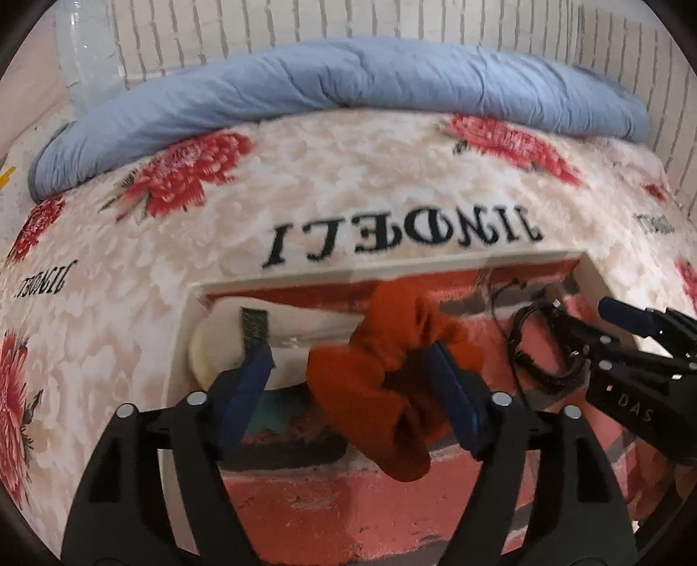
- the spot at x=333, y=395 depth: 10.3 centimetres
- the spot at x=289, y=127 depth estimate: 40.2 centimetres
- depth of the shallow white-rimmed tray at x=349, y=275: 16.7 centimetres
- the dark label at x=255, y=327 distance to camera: 13.1 centimetres
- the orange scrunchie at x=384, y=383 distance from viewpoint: 11.3 centimetres
